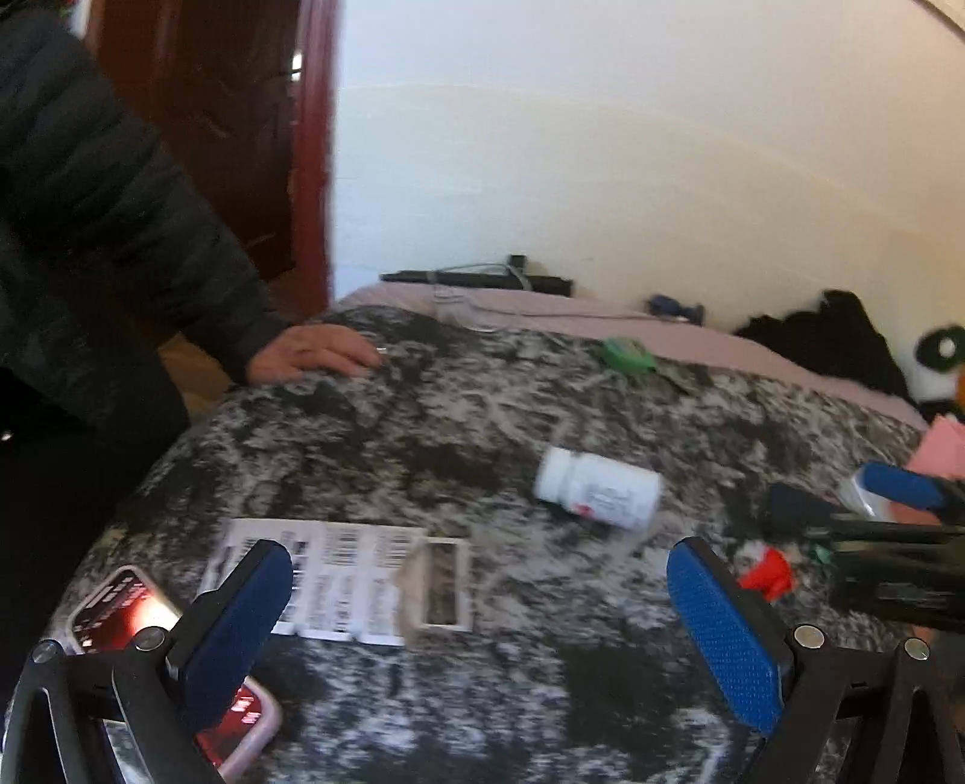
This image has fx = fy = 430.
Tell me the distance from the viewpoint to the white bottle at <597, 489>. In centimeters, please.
26.5 centimeters
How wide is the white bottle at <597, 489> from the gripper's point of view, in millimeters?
43 millimeters
